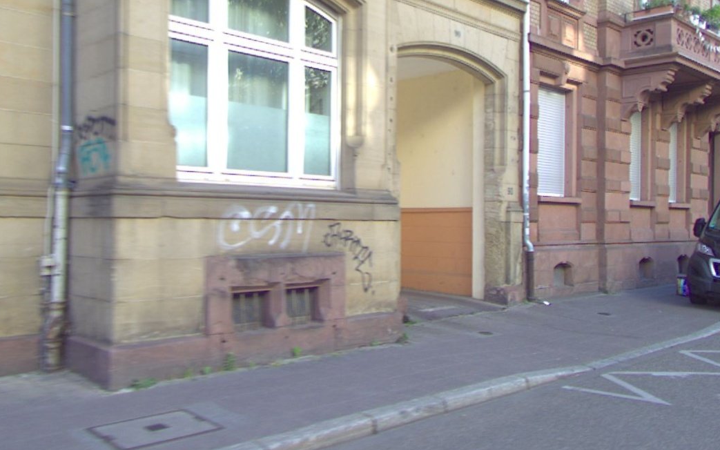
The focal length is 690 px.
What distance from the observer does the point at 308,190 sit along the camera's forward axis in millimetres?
7235

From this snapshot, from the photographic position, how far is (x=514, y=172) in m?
12.4

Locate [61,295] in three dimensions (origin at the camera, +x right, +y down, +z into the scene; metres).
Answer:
(-2.78, 0.63, 6.10)

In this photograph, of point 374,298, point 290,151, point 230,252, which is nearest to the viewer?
point 230,252

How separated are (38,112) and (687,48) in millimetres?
12533

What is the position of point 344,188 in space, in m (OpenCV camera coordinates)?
(-0.19, -0.41, 7.96)

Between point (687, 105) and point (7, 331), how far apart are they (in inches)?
613

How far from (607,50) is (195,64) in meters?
10.3

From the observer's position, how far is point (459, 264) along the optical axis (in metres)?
13.1

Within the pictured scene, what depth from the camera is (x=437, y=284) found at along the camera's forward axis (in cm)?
1335

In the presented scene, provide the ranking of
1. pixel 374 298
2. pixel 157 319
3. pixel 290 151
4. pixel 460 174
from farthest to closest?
pixel 460 174 → pixel 374 298 → pixel 290 151 → pixel 157 319

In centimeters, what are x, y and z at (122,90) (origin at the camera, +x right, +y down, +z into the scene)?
(-205, -112, 573)

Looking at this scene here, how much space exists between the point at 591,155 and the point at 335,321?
882 centimetres

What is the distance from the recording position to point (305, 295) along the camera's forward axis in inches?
292

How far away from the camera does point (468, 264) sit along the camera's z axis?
1295 centimetres

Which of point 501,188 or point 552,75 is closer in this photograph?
point 501,188

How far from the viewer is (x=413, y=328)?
9.18 metres

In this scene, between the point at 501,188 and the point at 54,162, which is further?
the point at 501,188

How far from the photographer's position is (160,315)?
19.4 ft

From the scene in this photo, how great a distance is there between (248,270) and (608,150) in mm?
10287

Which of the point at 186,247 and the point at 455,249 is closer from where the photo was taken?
the point at 186,247

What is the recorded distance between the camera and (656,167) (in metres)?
16.6

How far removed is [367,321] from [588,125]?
8.85 m
